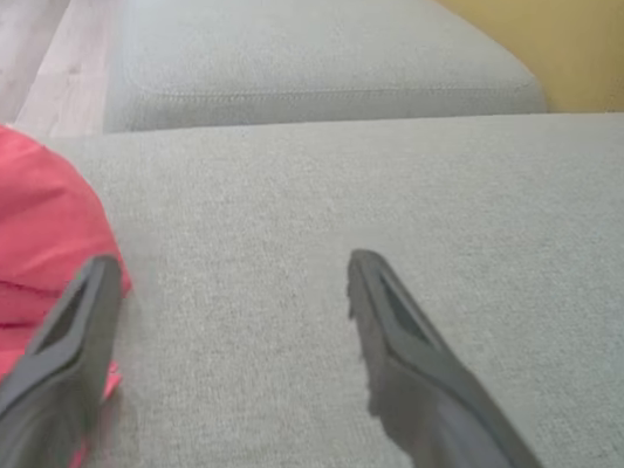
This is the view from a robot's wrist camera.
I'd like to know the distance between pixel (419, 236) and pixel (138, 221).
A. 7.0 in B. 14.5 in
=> A
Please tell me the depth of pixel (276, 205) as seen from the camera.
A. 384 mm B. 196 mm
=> A
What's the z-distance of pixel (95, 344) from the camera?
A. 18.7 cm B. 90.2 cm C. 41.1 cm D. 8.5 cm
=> D
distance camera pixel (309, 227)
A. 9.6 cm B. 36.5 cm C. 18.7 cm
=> B
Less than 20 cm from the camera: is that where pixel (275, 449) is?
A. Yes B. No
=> B
